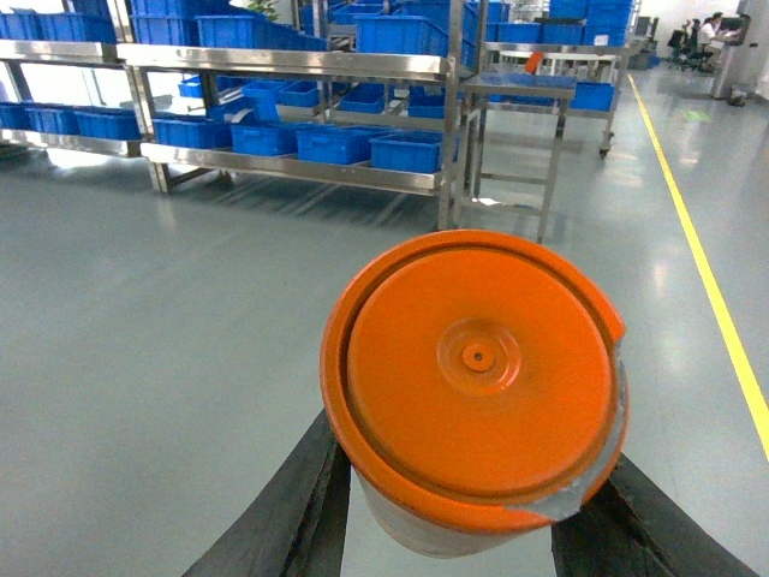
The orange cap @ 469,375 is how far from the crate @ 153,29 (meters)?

around 3.02m

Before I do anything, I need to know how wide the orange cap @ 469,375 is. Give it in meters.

around 0.04m

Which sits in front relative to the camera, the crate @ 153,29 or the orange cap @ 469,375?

the orange cap

